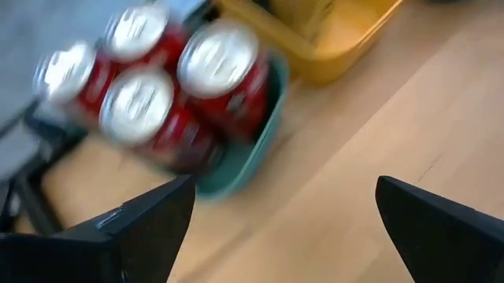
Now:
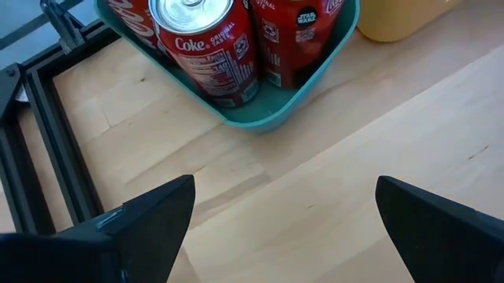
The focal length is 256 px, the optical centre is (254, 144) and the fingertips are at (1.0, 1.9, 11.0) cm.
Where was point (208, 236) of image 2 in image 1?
out of view
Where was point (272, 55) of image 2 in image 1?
[225, 126]
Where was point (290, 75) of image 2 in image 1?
[246, 134]
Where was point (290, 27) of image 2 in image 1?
[225, 109]
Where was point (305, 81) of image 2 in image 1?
[259, 135]
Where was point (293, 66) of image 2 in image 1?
[244, 128]
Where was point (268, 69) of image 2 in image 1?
[227, 134]
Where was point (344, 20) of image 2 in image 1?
[276, 84]
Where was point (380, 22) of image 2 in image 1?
[316, 69]
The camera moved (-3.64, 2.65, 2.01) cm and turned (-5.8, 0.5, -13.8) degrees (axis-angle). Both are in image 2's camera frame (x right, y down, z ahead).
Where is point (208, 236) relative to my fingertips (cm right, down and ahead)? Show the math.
In image 1: out of view, so can't triangulate
Estimated depth: about 24.7 cm
Right of the camera = (x - centre x) * depth / focal length = (208 - 254) * 24.7 / 256 = -4.4 cm
Down from the camera = (y - centre y) * depth / focal length = (236 - 144) * 24.7 / 256 = 8.9 cm
Offset = (right, down, depth) - fingertips = (-4.4, 8.9, 24.7) - (1.0, 1.9, 11.0) = (-5.4, 7.0, 13.7) cm
Is that point where the fingertips would close? no
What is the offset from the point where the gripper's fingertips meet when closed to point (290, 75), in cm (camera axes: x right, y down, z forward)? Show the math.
In image 1: (246, 134)
Lens distortion: small
With the camera's turn undone = (246, 134) rotated by (5.8, -0.5, 13.8) degrees = (249, 106)
Disparity in x = 249 - 290 = -41 px
Pixels from centre = 249 - 254 = -5 px
Depth = (focal length * move right - pixels from centre * move ahead) / disparity = (256 * (-3.64) - (-5) * 2.01) / (-41) = (-931.84 - (-10.05)) / (-41) = -921.79 / (-41) = 22.5 cm
Right of the camera = (x - centre x) * depth / focal length = (290 - 254) * 22.5 / 256 = 3.2 cm
Down from the camera = (y - centre y) * depth / focal length = (75 - 144) * 22.5 / 256 = -6.1 cm
Offset = (right, down, depth) - fingertips = (3.2, -6.1, 22.5) - (1.0, 1.9, 11.0) = (2.2, -8.0, 11.5) cm
Is that point where the fingertips would close? no
